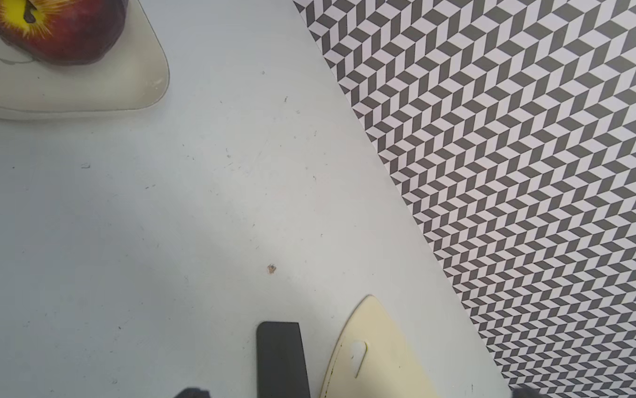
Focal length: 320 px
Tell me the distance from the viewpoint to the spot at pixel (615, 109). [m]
Approximately 0.470 meters.
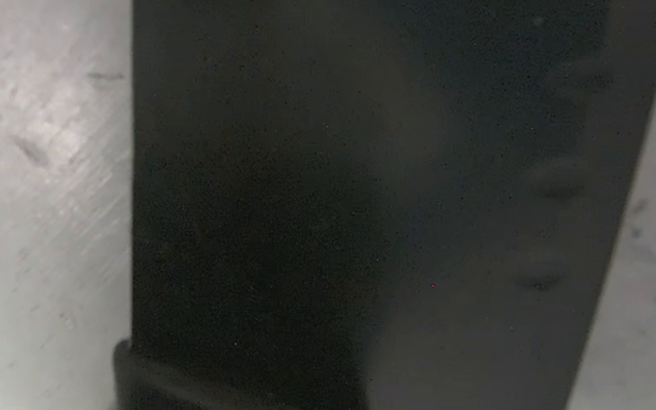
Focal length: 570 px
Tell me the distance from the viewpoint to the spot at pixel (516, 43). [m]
Approximately 0.080 meters.
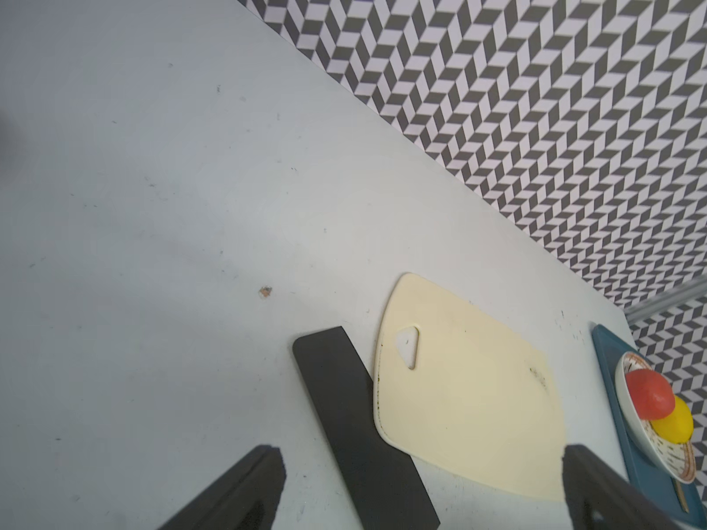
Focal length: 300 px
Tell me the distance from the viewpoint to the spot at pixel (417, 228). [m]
Approximately 0.418 meters.
